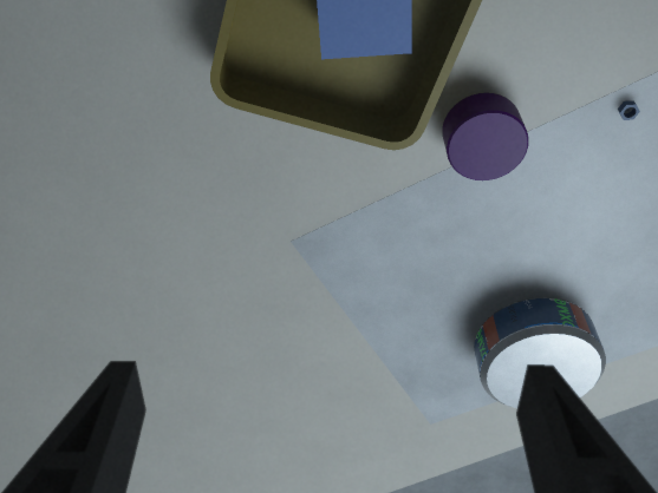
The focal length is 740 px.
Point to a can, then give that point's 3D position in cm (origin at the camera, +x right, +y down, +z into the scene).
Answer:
[538,342], at (13.8, 6.3, 48.7)

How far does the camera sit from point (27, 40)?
15.56 inches

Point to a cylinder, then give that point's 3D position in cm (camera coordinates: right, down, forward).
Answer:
(484, 137), at (8.6, -6.0, 40.5)

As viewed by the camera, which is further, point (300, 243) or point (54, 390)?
point (54, 390)

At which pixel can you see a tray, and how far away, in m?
(341,89), 0.410 m

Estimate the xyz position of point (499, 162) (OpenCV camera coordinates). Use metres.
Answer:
(0.096, -0.048, 0.415)

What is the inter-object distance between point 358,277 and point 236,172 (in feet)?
0.372

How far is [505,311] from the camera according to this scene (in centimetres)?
50.5

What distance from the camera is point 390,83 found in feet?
1.336

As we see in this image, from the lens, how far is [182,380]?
563 mm

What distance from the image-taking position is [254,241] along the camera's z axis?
480 millimetres

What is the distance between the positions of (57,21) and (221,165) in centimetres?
12.0

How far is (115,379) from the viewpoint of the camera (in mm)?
110

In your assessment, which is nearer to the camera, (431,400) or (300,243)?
(300,243)

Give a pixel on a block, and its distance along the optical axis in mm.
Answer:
[363,5], 337 mm

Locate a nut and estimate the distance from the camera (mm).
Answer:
(631, 113), 420 mm

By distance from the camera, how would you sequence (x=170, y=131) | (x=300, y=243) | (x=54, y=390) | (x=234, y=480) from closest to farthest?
1. (x=170, y=131)
2. (x=300, y=243)
3. (x=54, y=390)
4. (x=234, y=480)

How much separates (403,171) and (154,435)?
319 mm

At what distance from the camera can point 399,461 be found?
24.61 inches

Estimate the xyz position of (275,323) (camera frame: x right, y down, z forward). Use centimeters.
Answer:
(-3.8, 5.5, 52.6)

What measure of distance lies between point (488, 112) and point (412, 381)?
0.243 metres

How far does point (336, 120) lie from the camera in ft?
1.312
